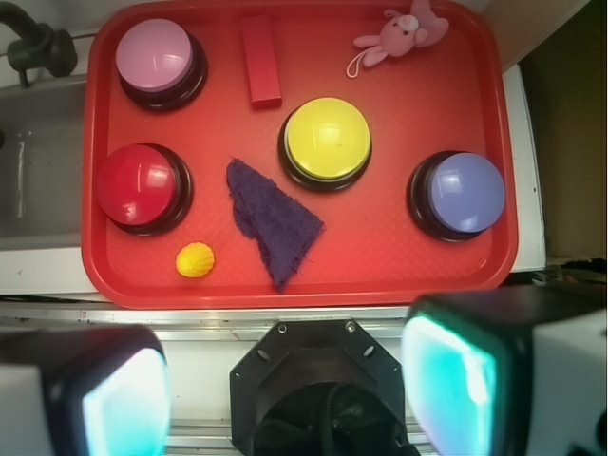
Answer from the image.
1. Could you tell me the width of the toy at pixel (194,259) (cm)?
Looks like 3.4 centimeters.
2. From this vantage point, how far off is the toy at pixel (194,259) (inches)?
10.4 inches or so.
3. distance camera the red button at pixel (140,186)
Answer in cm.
It's roughly 26.4 centimeters from the lens.
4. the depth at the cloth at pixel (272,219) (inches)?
It's about 11.0 inches away.
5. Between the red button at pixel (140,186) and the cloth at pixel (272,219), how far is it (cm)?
That's roughly 11.7 centimeters.
